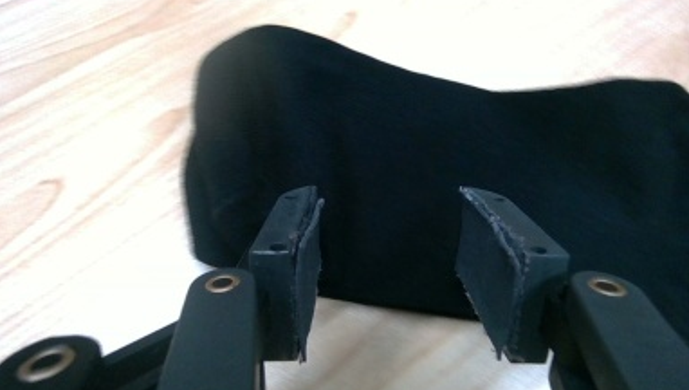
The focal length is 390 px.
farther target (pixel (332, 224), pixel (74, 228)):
pixel (74, 228)
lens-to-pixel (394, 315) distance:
11.5 centimeters
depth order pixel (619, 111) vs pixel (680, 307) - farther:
pixel (619, 111)
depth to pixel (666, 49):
15.5 centimeters
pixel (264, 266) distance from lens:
7.2 centimeters
